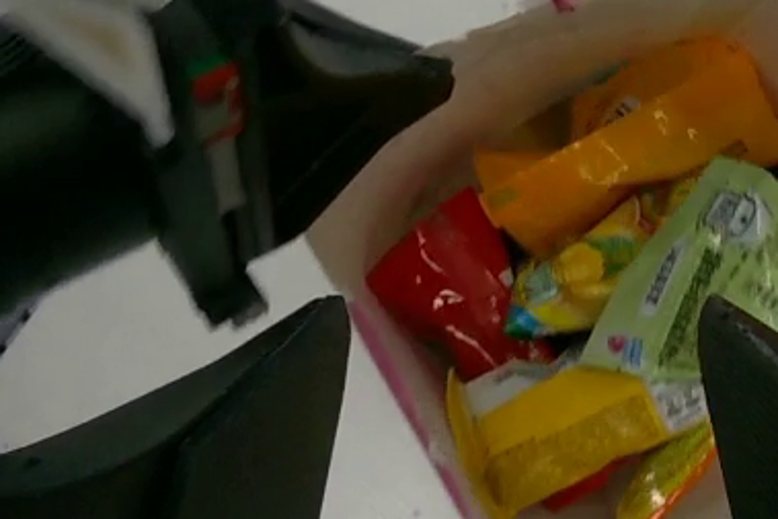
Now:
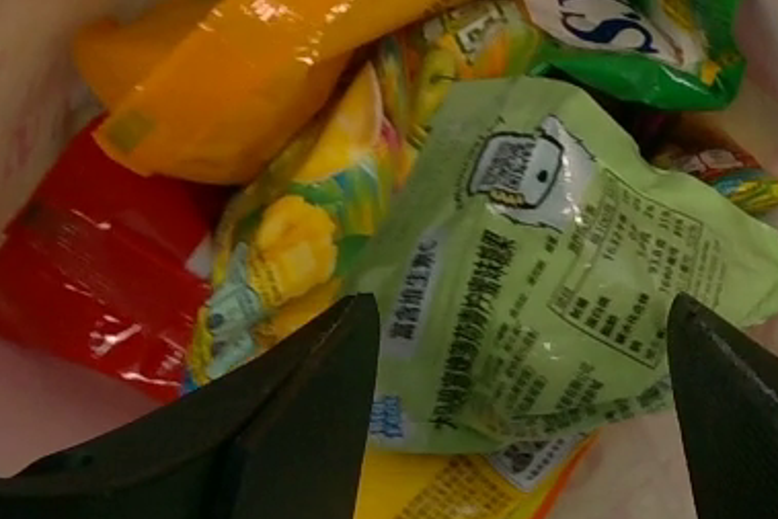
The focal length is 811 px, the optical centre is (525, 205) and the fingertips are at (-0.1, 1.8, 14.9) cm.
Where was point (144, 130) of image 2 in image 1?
[509, 198]
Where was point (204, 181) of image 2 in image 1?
[519, 241]
